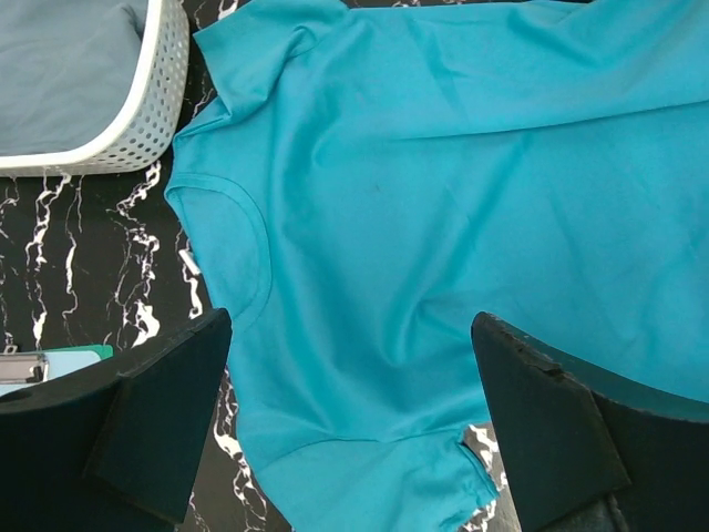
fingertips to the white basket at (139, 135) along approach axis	25.2cm
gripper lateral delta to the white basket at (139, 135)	Left by 19.1cm
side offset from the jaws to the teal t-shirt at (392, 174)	Right by 3.2cm
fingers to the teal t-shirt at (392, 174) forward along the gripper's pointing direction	22.7cm
